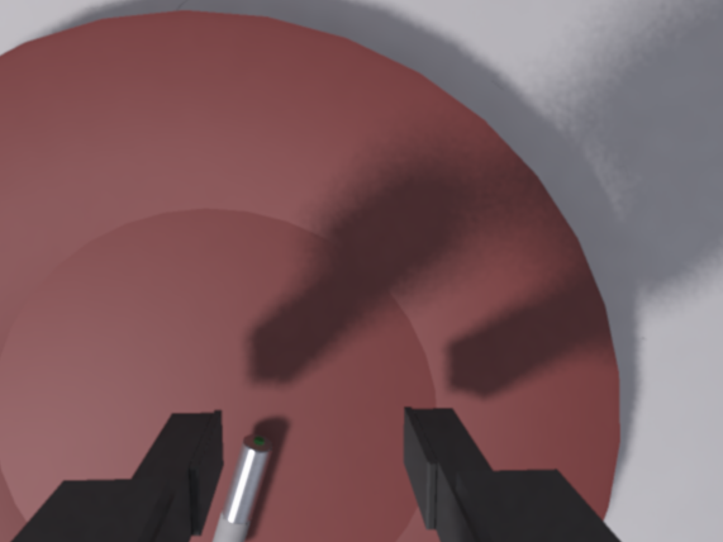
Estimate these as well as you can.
How far to go forward till I'm level with the battery at 242,495?
1cm
My fingers vs the point at 48,76: how far apart, left to right?
left: 8cm
in gripper frame, up/down to the battery at 242,495?
down: 3cm
Which of the plate at 238,283 and the point at 381,384 sits nearer to my fingertips?
the point at 381,384
How far sideways, vertically and forward or back is the point at 350,4 from the tool tip?
right: 1cm, up: 13cm, forward: 2cm
What's the camera's distance to the point at 48,76?
13cm
